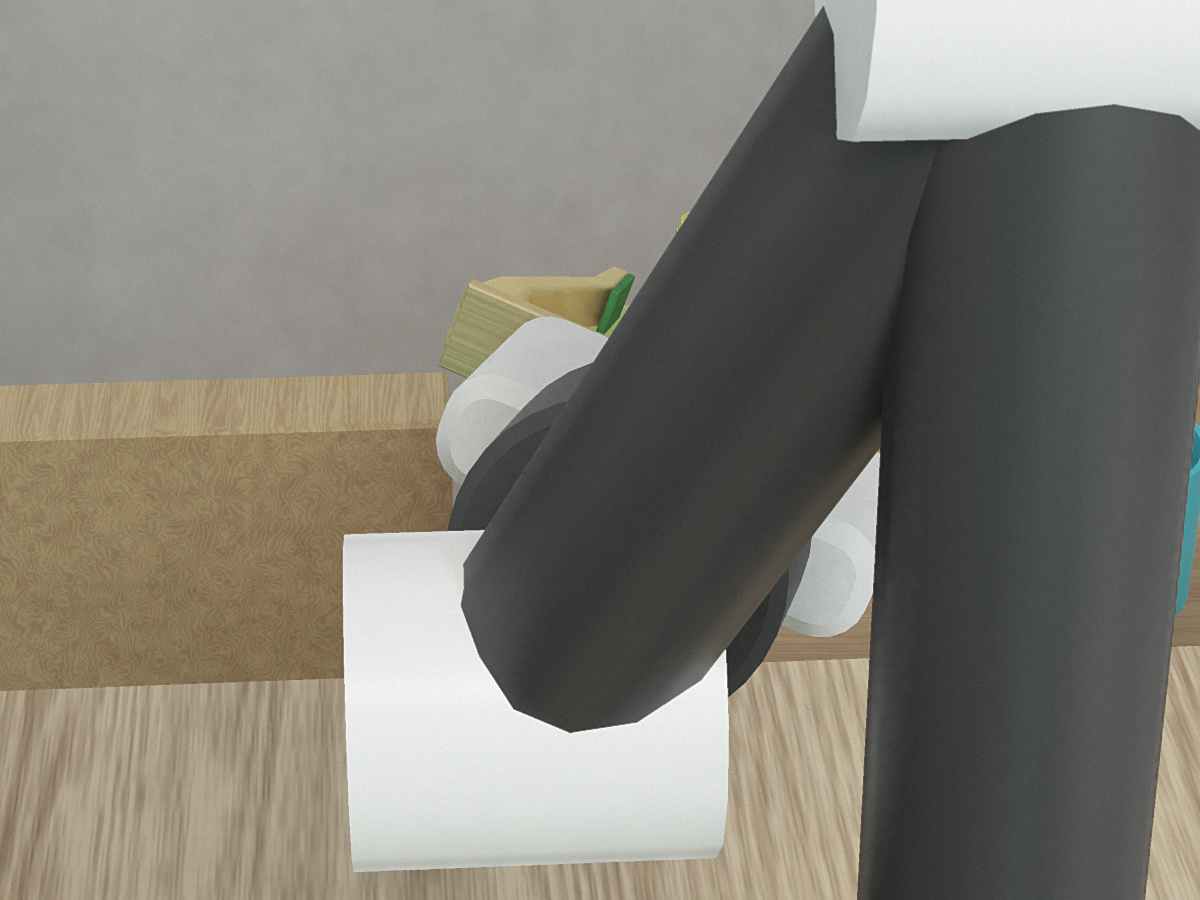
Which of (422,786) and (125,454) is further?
(125,454)

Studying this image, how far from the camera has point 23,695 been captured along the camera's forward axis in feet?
3.823

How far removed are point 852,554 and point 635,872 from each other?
1.674 ft

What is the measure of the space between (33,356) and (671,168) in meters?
0.627

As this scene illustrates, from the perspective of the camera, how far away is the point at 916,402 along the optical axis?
39.5 cm

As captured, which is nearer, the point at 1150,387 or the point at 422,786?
the point at 1150,387

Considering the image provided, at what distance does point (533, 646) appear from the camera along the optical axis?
45.4cm

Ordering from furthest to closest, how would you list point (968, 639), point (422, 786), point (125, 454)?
1. point (125, 454)
2. point (422, 786)
3. point (968, 639)

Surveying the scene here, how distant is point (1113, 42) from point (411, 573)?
0.543 feet

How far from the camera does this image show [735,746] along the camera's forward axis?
3.750 ft

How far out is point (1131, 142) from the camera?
0.367 metres

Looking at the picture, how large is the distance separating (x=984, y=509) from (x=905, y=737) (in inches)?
1.65

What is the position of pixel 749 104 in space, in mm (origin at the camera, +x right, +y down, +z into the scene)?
(133, -308, 2589)

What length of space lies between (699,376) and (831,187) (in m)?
0.039

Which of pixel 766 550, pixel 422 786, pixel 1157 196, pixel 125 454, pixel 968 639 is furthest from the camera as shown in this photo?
pixel 125 454

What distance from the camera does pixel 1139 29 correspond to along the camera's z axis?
354mm

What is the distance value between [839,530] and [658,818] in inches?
5.20

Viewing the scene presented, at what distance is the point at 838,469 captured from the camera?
0.423m

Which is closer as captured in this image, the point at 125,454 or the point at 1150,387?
the point at 1150,387

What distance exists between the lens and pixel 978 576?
397 mm

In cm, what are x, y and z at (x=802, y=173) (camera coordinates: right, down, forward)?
(2.7, -3.7, 39.0)

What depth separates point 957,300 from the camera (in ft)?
1.253

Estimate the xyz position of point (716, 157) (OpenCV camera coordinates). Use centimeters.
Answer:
(10.5, -26.4, 261.7)
